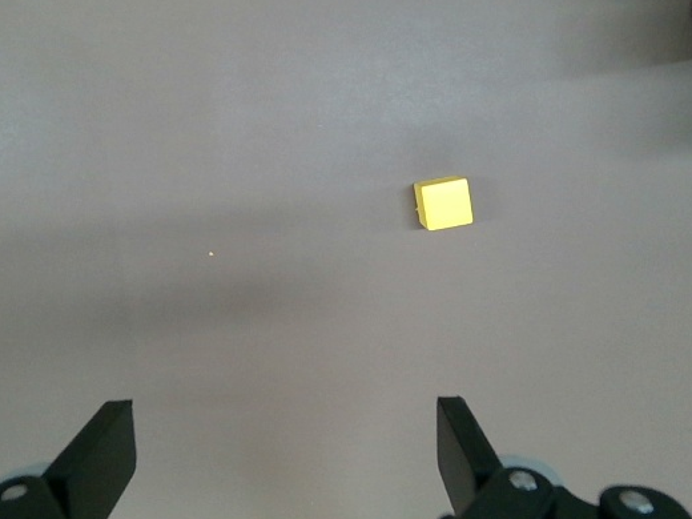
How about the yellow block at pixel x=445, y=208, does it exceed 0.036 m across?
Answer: yes
